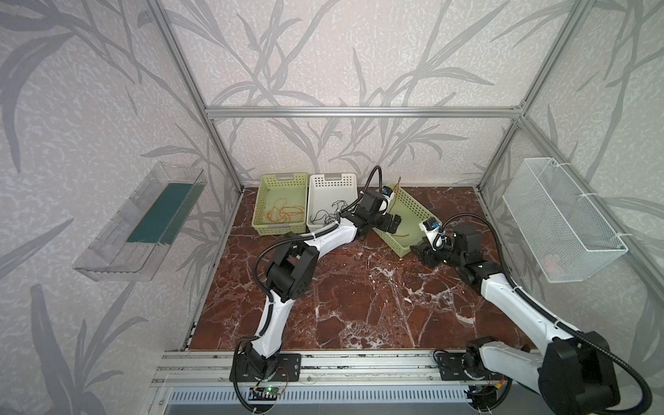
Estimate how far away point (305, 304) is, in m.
0.879
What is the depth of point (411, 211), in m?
1.117
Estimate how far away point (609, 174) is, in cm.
67.3
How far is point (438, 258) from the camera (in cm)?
74.5
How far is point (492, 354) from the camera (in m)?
0.610
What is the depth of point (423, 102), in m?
0.964
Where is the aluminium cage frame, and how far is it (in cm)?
(629, 232), 61.7 cm
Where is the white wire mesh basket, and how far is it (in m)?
(573, 240), 0.626 m
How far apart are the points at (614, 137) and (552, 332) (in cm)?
56.5
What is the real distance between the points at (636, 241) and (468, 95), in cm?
65.2
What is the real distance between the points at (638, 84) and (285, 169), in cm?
117.6
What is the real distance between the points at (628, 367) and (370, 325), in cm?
58.9
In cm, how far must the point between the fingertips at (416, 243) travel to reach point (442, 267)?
20.3
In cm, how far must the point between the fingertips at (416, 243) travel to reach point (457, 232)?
20.4
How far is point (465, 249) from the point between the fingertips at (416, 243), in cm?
21.1
